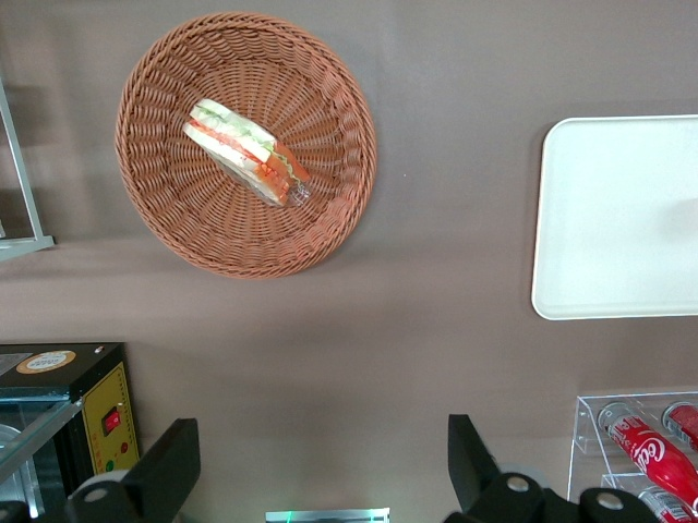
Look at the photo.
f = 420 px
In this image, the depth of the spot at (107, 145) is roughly 52.6 centimeters.
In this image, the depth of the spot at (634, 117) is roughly 52.0 centimeters.
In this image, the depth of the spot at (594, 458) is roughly 64.4 centimeters.
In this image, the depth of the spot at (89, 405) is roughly 50.4 centimeters.
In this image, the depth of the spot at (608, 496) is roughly 9.6 centimeters.
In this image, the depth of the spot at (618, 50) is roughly 50.4 centimeters.
